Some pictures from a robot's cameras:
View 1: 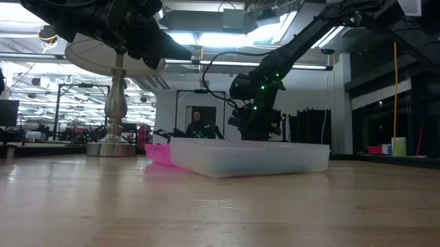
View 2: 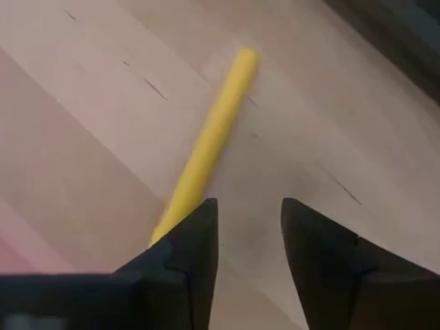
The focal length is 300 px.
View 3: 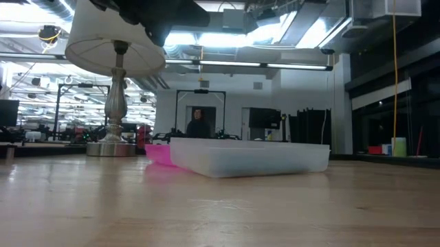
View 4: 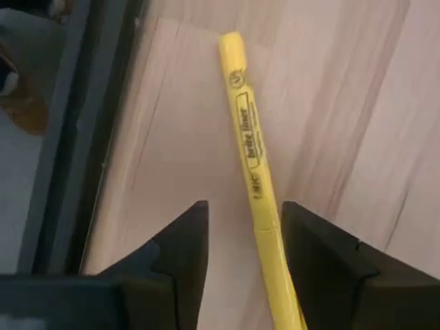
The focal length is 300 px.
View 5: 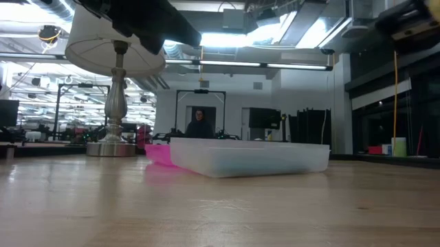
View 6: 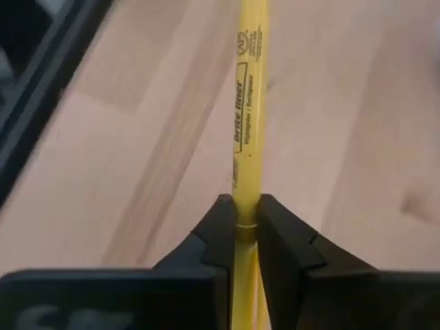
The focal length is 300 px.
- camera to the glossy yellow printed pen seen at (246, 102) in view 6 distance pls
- ~8.5 centimetres
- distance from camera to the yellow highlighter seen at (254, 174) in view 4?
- ~11.2 centimetres
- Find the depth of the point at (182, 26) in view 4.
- ~11.2 centimetres
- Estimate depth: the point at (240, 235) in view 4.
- ~12.4 centimetres
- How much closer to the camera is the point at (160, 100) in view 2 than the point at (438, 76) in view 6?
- 9.1 centimetres
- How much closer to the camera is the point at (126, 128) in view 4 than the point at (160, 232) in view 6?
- 6.2 centimetres
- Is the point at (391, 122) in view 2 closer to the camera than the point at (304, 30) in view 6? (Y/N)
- Y
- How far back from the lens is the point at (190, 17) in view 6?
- ~20.2 centimetres
